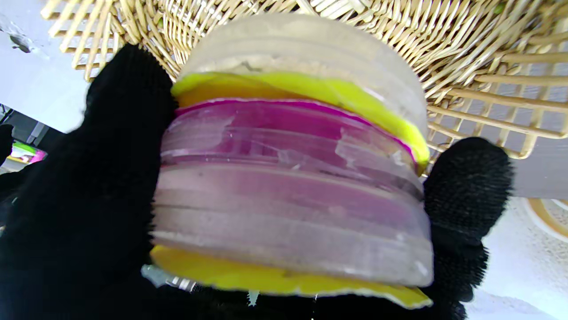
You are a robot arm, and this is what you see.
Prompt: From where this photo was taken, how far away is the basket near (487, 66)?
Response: 13.1 cm.

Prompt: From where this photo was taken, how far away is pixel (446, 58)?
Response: 14.3 cm.

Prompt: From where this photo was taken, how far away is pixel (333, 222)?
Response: 5.8 cm.

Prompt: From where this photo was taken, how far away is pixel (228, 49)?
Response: 6.9 cm.

